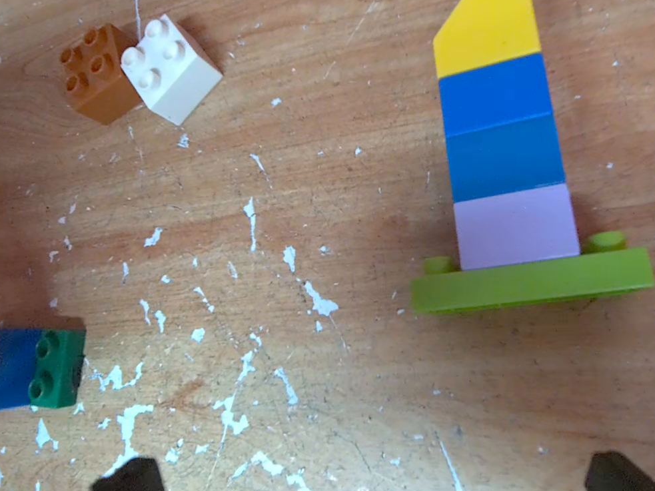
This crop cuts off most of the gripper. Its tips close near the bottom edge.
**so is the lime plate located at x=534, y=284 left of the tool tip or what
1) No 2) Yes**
1)

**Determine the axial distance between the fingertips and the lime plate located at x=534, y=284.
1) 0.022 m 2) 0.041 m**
2)

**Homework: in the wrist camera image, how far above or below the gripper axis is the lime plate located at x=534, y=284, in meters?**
up 0.019 m

